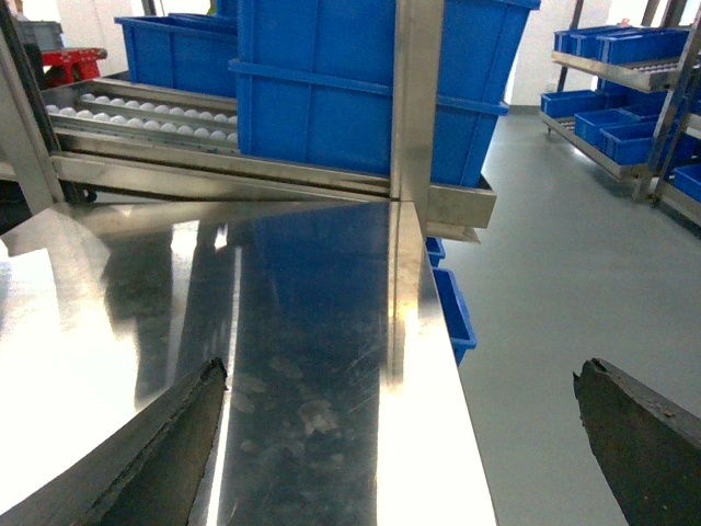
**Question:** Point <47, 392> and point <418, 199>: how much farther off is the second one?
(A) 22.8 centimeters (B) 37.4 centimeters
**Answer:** B

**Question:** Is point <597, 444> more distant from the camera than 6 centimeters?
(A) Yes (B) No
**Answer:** A

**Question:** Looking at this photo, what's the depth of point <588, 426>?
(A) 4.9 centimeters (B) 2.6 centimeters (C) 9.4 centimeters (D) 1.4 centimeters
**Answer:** C

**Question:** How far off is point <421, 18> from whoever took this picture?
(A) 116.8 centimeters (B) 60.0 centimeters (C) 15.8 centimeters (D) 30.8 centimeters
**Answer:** B

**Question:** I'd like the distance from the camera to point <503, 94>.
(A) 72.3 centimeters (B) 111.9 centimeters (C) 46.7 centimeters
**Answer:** A

